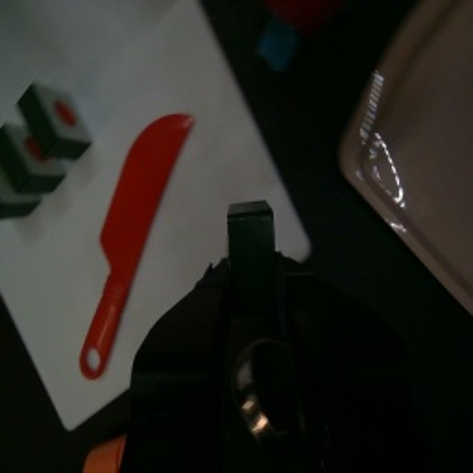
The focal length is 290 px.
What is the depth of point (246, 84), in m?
0.215
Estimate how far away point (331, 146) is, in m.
0.209
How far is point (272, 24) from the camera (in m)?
0.207
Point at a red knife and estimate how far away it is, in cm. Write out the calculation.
Location: (137, 215)
Edge pixels: (100, 233), (142, 248)
Size in pixels = sqrt((142 - 100)**2 + (248 - 233)**2) = 45 px
True size ~ 4.0 cm
Distance from the camera = focal length * true size / size in pixels = 290 * 4.0 / 45 = 25.8 cm
